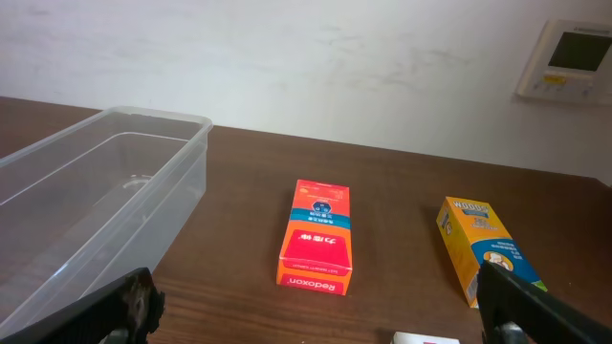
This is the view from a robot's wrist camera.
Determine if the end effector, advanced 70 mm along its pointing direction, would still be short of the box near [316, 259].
yes

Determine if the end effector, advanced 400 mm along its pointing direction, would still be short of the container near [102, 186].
no

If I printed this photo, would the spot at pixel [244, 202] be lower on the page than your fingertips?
no

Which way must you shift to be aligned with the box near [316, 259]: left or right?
right

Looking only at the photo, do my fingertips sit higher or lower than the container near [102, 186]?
lower

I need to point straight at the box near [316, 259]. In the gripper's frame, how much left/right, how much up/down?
right 11 mm, down 122 mm

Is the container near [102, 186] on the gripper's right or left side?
left

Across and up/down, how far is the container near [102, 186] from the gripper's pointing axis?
left 253 mm, down 107 mm

